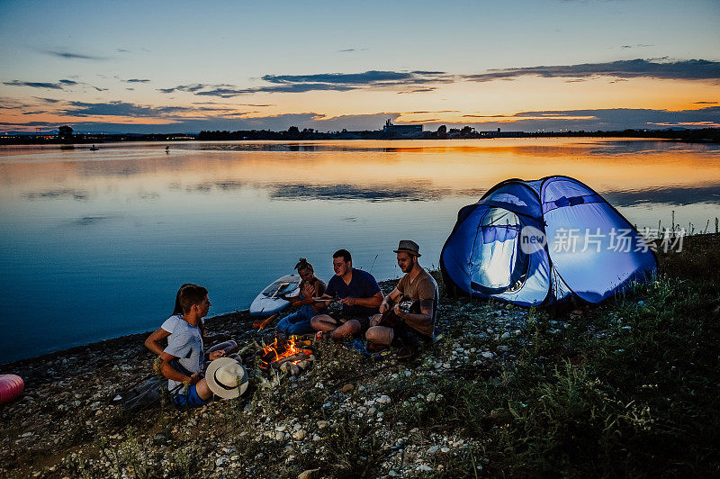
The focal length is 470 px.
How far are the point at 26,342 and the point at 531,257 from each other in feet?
35.0

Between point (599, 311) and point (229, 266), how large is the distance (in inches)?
429

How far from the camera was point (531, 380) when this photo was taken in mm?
5977

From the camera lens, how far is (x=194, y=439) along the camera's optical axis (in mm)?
5570

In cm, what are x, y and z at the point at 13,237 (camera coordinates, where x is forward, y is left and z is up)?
(1931, 1425, 9)

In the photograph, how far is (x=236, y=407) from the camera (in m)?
6.00

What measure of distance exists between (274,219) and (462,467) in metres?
19.2

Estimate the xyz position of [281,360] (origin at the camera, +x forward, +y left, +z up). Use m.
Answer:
(7.12, 1.20, -1.84)

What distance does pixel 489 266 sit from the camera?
32.8ft

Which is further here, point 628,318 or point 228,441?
point 628,318

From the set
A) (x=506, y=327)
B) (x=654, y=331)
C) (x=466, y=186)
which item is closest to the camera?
(x=654, y=331)

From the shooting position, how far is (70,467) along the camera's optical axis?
5203 millimetres

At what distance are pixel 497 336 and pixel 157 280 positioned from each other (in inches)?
413

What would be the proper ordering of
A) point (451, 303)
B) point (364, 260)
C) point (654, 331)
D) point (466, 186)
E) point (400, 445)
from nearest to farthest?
1. point (400, 445)
2. point (654, 331)
3. point (451, 303)
4. point (364, 260)
5. point (466, 186)

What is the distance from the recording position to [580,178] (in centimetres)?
3747

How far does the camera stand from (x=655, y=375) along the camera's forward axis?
561 cm

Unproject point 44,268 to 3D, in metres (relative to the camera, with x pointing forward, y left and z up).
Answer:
(15.23, 10.24, -0.95)

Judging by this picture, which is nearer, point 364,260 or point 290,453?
point 290,453

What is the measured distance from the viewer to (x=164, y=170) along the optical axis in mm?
49062

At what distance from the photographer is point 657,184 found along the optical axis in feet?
111

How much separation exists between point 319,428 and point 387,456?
0.96 m

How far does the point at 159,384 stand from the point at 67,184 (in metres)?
36.7

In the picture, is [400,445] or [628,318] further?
[628,318]
